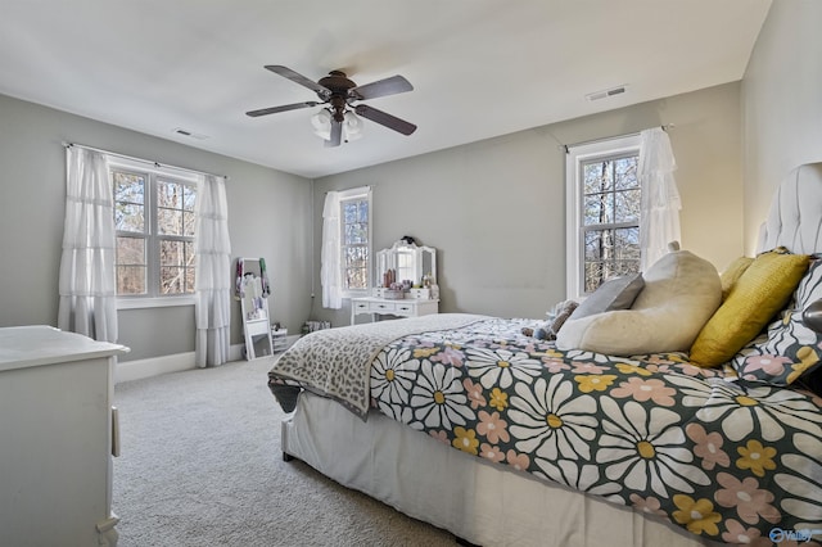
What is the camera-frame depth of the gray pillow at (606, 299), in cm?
165.0
